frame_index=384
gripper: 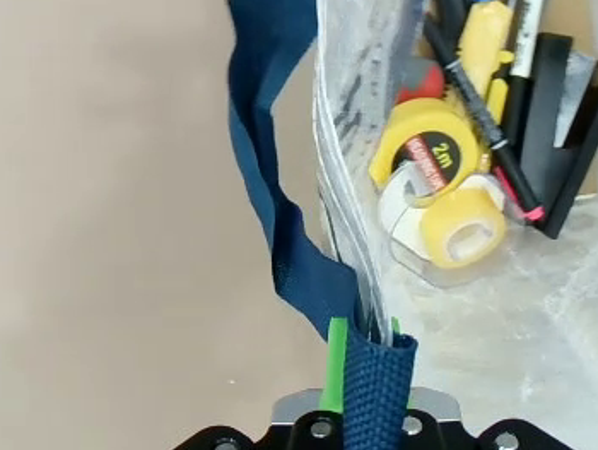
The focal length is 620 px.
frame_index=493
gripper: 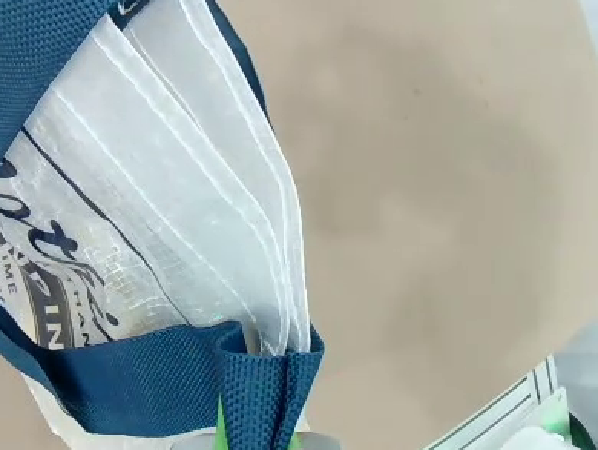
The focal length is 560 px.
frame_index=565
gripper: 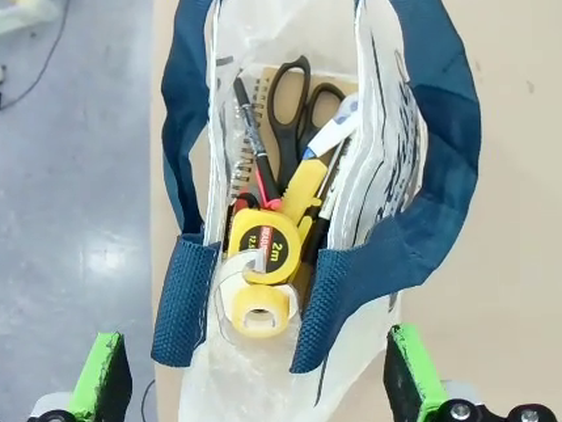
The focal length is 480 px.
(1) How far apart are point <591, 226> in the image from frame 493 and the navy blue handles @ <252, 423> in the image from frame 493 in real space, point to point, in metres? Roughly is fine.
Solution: 0.56 meters
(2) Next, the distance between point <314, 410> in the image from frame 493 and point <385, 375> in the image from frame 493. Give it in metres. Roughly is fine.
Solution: 0.07 meters
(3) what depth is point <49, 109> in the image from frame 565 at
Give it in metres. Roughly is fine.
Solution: 1.42 meters
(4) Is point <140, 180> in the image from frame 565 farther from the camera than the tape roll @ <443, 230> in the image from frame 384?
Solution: Yes
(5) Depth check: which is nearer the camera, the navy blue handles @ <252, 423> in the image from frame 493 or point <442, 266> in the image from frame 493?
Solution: The navy blue handles @ <252, 423> in the image from frame 493
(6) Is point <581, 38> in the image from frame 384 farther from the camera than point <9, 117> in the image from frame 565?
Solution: No
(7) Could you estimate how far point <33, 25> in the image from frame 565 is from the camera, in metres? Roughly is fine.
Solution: 1.45 meters
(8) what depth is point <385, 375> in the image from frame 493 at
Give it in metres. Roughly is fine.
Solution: 0.44 meters
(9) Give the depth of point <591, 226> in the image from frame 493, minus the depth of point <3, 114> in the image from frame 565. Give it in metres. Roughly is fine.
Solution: -0.89 meters
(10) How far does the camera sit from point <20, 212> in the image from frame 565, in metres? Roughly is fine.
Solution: 1.42 meters
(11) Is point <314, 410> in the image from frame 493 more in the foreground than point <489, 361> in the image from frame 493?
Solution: Yes
